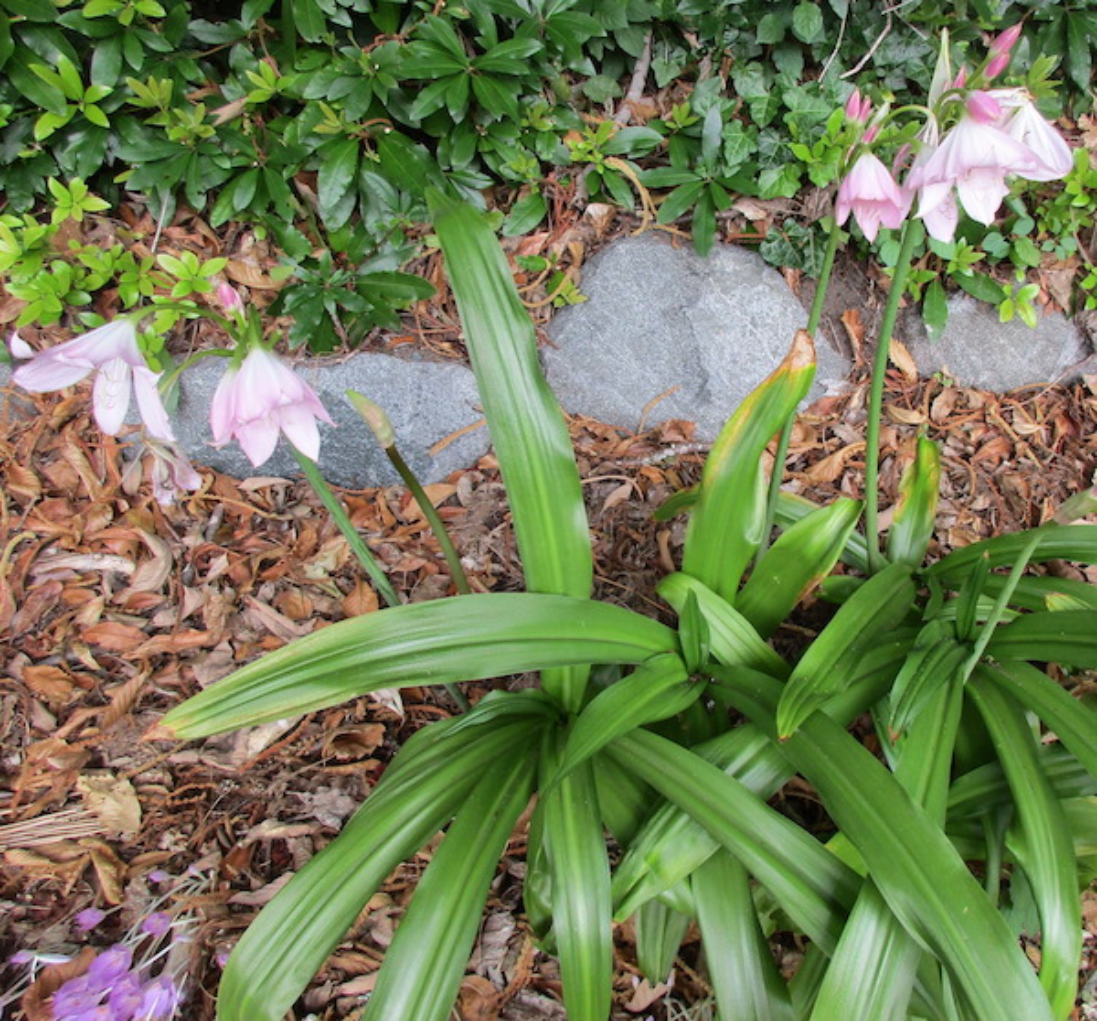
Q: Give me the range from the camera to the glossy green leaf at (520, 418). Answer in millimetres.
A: 884 millimeters
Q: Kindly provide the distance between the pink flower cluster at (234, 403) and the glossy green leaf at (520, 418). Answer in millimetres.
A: 227 millimeters
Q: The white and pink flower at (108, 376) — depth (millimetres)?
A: 792 millimeters
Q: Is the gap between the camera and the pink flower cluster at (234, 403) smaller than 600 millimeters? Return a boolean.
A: false
